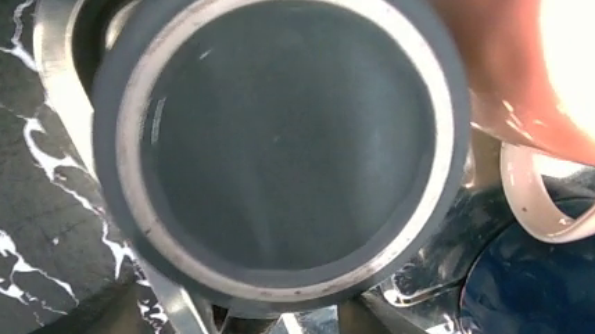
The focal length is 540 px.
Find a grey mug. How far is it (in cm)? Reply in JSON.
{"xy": [280, 119], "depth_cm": 11.1}
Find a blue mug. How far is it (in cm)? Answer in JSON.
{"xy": [563, 298], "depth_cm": 18.4}
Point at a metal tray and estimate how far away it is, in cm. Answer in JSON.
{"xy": [63, 9], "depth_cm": 17.0}
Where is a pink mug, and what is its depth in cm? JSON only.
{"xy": [537, 9], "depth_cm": 10.5}
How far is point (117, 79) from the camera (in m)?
0.107
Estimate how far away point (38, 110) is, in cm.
19.0
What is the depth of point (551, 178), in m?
0.218
